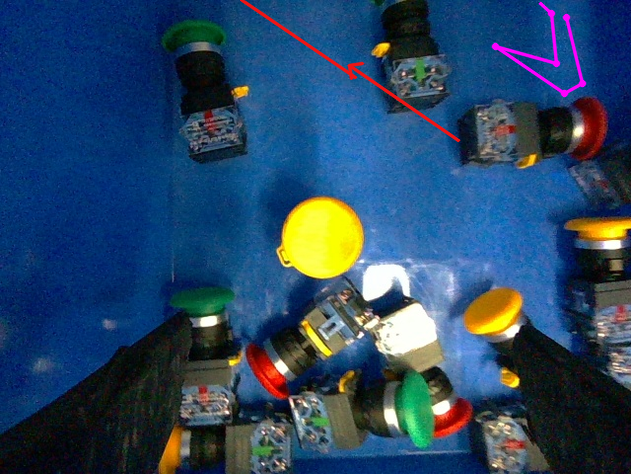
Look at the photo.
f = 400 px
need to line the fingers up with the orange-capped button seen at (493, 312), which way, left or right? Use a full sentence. Relative to the gripper, the orange-capped button seen at (493, 312) is on the right.
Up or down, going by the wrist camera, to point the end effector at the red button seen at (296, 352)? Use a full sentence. From the wrist cam's viewpoint, getting the tool on the red button seen at (296, 352) means going down.
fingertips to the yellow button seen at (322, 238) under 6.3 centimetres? no
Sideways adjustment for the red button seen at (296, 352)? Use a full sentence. The arm's lateral step to align the jaws with the red button seen at (296, 352) is 1.9 centimetres to the left.
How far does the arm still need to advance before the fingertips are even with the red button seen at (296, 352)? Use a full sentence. Along the tool axis, the red button seen at (296, 352) sits beyond the tool tip by 8.4 centimetres.
